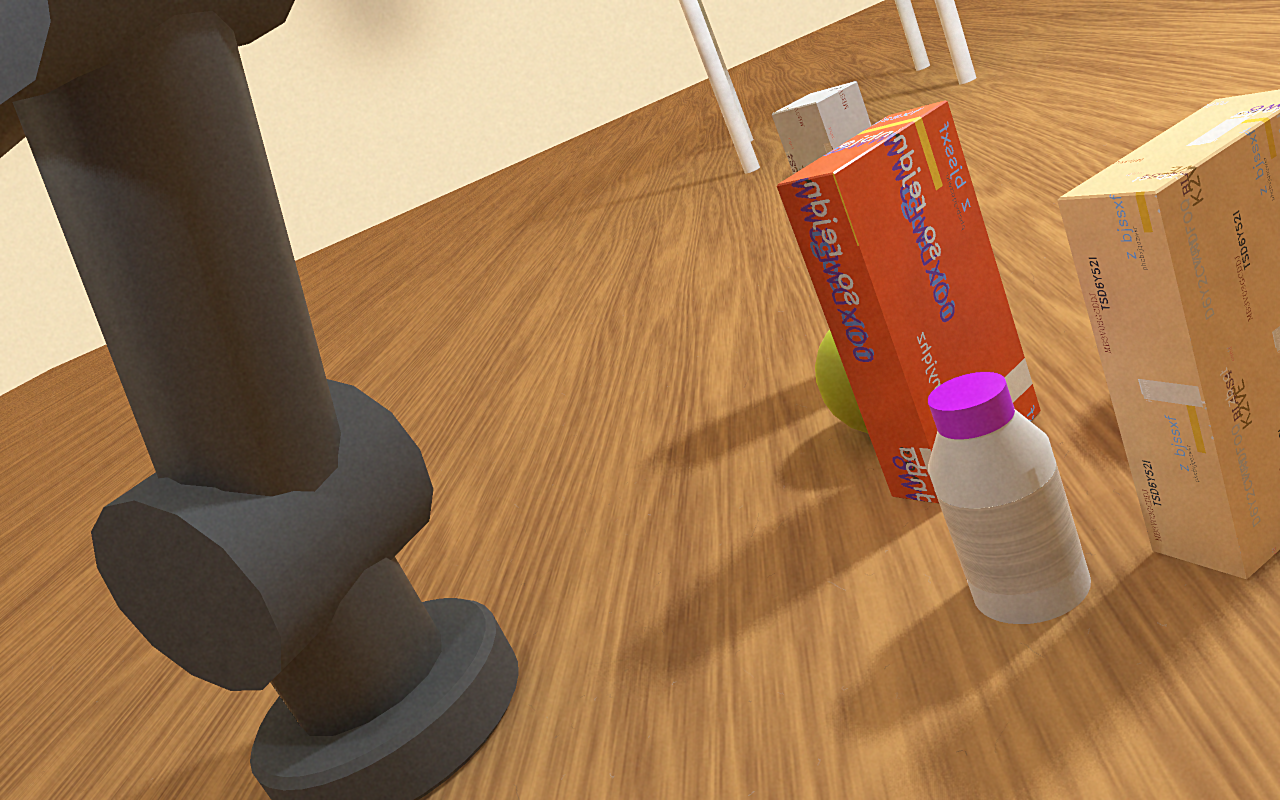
- closer to camera (the spot at column 269, row 699 vs the box at pixel column 905, row 281): the box at pixel column 905, row 281
- larger camera distance the bottle at pixel column 1004, row 503 or the spot at column 407, row 552: the spot at column 407, row 552
- the spot at column 1258, row 412 distance from lens: 34 cm
- the spot at column 1082, row 360 camera distance: 56 cm
- the spot at column 1065, row 171 range from camera: 90 cm
